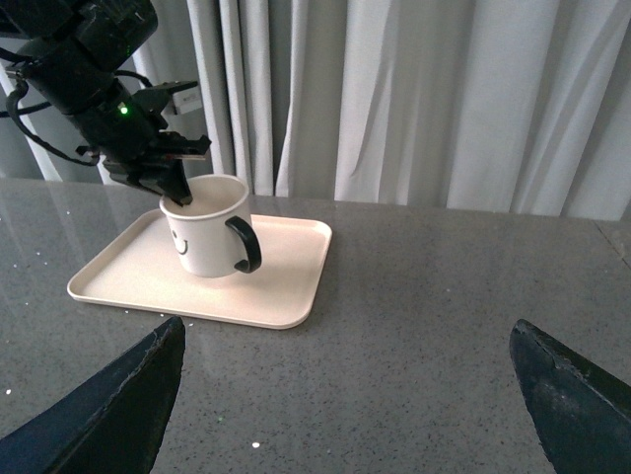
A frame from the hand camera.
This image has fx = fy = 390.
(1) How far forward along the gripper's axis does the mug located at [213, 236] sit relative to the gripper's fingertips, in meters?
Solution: The mug located at [213, 236] is 0.277 meters ahead.
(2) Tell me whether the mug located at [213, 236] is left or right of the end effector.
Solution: Left, as far as I can tell.
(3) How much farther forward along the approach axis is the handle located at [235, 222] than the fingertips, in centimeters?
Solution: Something like 28.2 centimeters.
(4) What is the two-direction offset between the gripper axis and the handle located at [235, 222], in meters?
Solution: Go 0.092 meters to the left and 0.115 meters down.
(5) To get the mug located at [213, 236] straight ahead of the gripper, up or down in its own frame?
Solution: To aim directly at the mug located at [213, 236], the end effector must shift, in its own frame, down.
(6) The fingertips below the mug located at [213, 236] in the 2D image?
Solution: Yes.
